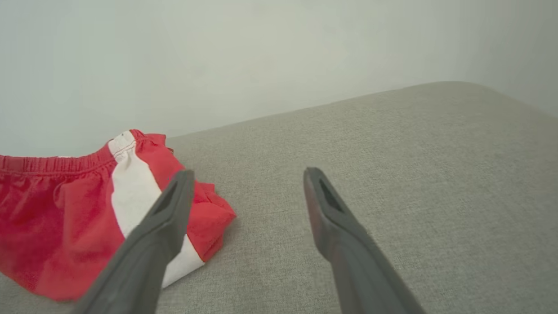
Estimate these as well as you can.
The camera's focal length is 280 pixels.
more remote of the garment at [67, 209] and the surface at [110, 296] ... garment at [67, 209]
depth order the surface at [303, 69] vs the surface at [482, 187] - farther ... surface at [303, 69]
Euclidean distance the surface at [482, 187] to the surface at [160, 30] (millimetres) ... 571
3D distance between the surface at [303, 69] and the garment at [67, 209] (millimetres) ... 492
